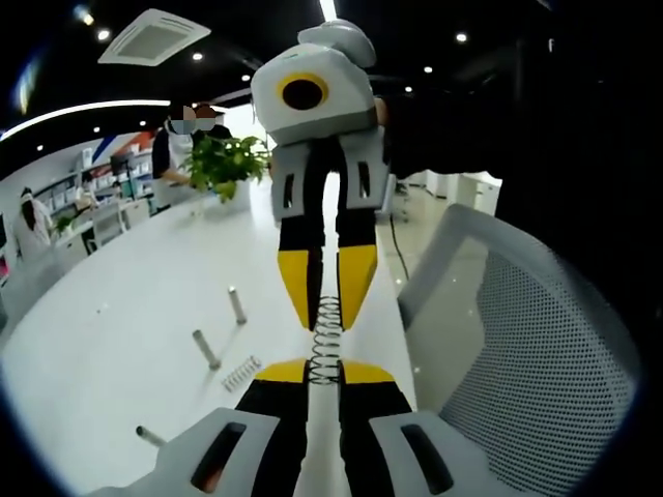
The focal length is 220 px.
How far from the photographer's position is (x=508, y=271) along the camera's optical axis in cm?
17.2

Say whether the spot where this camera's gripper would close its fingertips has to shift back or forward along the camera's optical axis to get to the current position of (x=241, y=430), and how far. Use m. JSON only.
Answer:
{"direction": "back", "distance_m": 0.068}

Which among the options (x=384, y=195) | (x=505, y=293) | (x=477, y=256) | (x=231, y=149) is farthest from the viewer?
(x=231, y=149)

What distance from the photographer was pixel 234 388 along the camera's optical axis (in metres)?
0.191

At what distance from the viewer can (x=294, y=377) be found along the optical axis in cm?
8.2

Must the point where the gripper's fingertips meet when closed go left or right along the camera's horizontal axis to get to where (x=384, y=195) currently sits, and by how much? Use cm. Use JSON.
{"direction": "right", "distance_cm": 3.0}

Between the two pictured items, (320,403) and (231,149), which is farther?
(231,149)

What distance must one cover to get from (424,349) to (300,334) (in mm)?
165

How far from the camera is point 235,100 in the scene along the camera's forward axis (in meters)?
3.861

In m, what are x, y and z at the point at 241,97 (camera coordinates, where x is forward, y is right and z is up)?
(3.836, -2.016, 3.701)

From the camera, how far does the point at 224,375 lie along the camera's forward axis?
8.10 inches

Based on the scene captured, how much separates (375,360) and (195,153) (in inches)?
35.78

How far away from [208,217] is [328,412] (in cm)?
84.5

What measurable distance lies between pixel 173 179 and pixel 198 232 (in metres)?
0.732

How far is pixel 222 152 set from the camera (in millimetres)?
671

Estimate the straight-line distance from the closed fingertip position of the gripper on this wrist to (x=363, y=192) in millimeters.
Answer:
102

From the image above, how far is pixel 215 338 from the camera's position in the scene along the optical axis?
256 millimetres

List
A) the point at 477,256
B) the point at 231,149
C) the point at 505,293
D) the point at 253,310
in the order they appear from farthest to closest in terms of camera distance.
the point at 231,149, the point at 253,310, the point at 477,256, the point at 505,293

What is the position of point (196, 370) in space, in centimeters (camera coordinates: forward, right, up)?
(20.5, -16.0, -13.7)

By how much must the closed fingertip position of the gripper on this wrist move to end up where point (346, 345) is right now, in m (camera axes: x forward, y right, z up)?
(0.135, 0.018, -0.048)

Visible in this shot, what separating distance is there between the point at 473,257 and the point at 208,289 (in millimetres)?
420

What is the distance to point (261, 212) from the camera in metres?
0.789

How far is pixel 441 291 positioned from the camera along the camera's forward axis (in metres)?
0.264

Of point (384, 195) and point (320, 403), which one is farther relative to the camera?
point (320, 403)

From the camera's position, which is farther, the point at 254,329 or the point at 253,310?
the point at 253,310

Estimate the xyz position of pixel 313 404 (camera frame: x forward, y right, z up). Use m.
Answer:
(0.181, -0.015, -0.145)

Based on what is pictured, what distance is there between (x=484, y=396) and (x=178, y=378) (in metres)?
0.330
